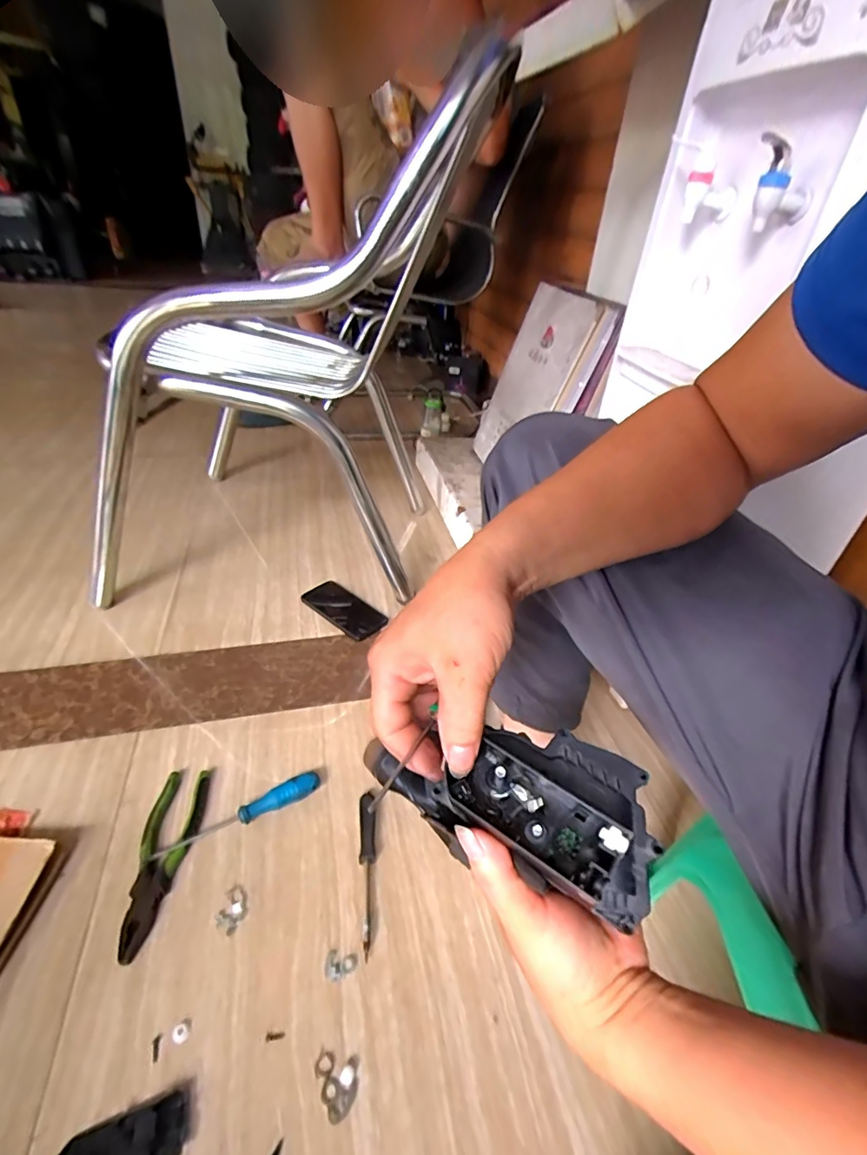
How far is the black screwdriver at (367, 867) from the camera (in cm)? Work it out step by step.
Edge pixels: (369, 790), (367, 960)
Actual size across the line of sight ≈ 19.2 cm
Apparent size = √((369 - 367)² + (960 - 790)²) = 170 px
Focal length ≈ 510 px
Distance = focal length · actual size / apparent size = 510 · 19.2 / 170 = 57.6 cm
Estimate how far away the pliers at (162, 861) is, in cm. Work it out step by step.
Edge pixels: (211, 769), (117, 962)
Actual size across the line of sight ≈ 23.9 cm
Apparent size = √((211 - 117)² + (962 - 769)²) = 215 px
Distance = focal length · actual size / apparent size = 510 · 23.9 / 215 = 56.7 cm
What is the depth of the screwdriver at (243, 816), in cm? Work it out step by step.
Edge pixels: (151, 856), (321, 780)
Actual size across the line of sight ≈ 22.2 cm
Apparent size = √((321 - 151)² + (856 - 780)²) = 186 px
Distance = focal length · actual size / apparent size = 510 · 22.2 / 186 = 60.9 cm
